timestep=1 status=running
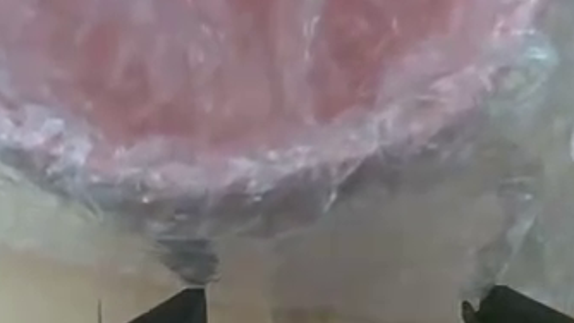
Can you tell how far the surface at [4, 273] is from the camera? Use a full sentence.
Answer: The camera's distance to the surface at [4, 273] comes out to 14.7cm.
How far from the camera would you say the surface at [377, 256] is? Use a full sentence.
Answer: The estimated depth of the surface at [377, 256] from the camera is 14.4cm.
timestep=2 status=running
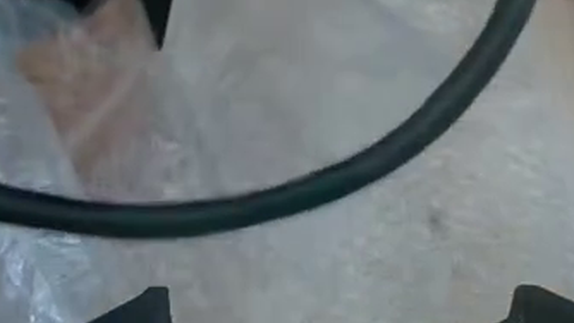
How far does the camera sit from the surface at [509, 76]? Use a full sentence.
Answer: In camera coordinates, the surface at [509, 76] has a depth of 31.4cm.
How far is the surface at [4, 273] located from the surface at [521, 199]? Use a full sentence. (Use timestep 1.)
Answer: The surface at [521, 199] lies at a distance from the surface at [4, 273] of about 14.2cm.
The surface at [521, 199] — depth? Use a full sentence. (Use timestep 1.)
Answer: Seen from the camera, the surface at [521, 199] lies at a depth of 15.2cm.
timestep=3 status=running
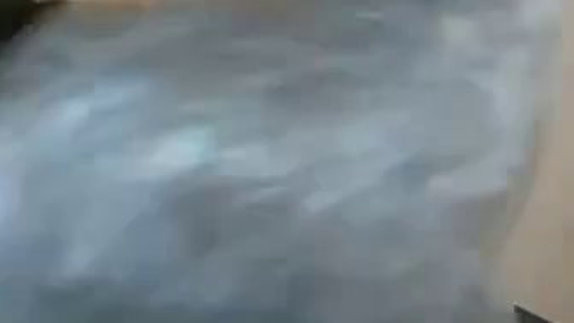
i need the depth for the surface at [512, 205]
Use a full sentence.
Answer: The estimated depth of the surface at [512, 205] from the camera is 16.1cm.
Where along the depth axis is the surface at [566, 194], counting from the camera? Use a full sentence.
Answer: Looking through the camera, the surface at [566, 194] is about 16.1cm away.
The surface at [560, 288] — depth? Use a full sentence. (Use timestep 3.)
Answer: The surface at [560, 288] has a depth from the camera of 15.4cm.
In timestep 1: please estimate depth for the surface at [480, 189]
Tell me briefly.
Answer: The camera depth at the surface at [480, 189] is 15.1cm.
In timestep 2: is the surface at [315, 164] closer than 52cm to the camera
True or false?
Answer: true
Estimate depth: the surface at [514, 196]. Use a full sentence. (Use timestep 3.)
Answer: Looking through the camera, the surface at [514, 196] is about 16.2cm away.
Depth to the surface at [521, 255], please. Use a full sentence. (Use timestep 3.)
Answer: The camera sees the surface at [521, 255] at a depth of 15.8cm.
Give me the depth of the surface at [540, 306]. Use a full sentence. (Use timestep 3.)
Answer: The camera sees the surface at [540, 306] at a depth of 15.3cm.
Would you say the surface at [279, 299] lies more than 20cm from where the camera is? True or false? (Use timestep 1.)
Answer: false
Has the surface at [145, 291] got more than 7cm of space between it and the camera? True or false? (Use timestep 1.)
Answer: true
